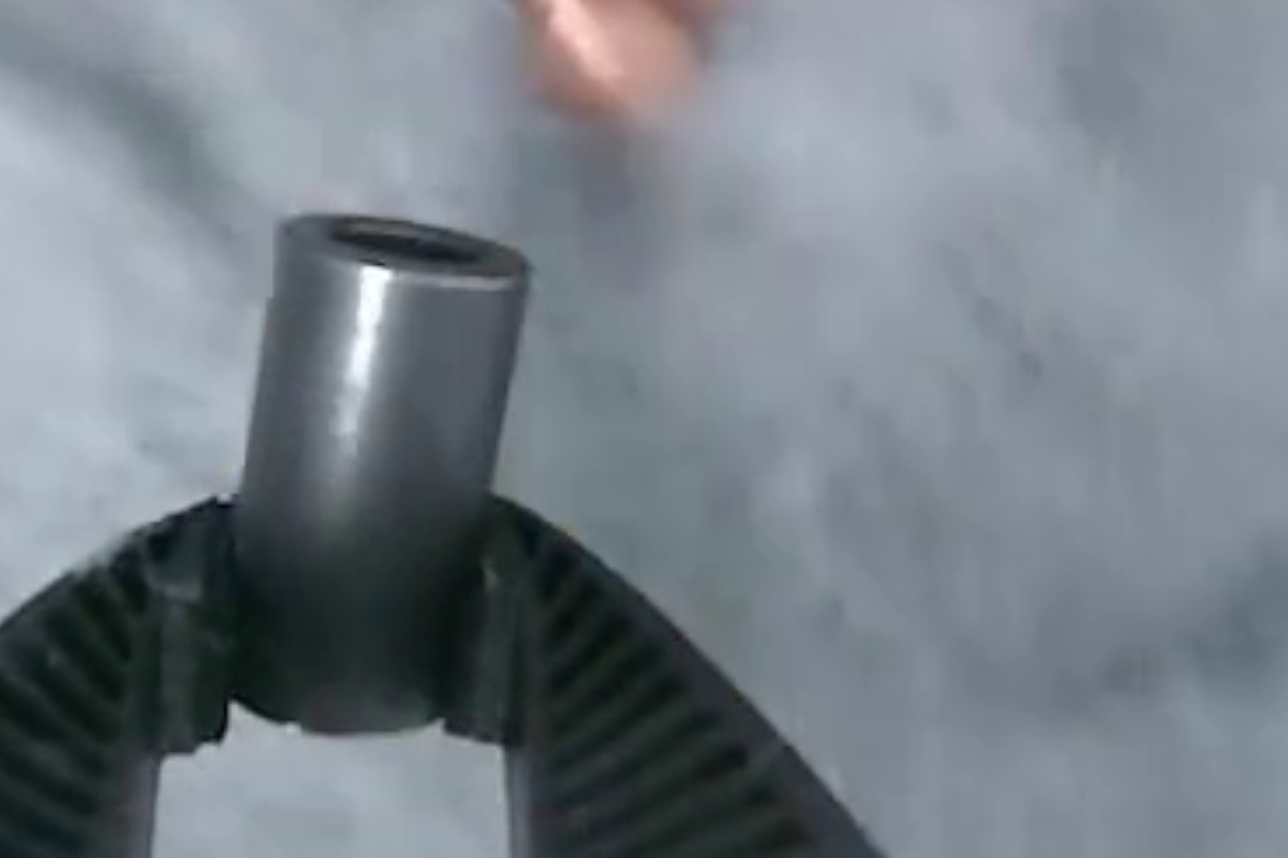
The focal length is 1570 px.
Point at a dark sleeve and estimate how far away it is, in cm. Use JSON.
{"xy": [386, 421], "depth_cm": 11.4}
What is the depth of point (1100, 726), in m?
0.169
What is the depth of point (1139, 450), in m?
0.164
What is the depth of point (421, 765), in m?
0.161
